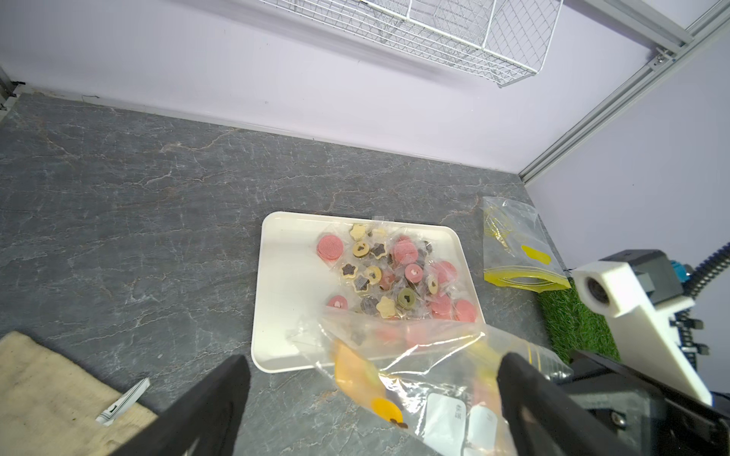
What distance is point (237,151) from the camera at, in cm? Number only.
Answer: 48.4
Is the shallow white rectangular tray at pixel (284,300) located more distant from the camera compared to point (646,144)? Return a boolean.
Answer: False
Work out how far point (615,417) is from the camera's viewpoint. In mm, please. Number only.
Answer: 152
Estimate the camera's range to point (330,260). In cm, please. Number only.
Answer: 43.3
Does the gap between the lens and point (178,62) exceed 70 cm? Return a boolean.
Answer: False
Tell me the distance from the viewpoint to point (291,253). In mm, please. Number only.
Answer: 418
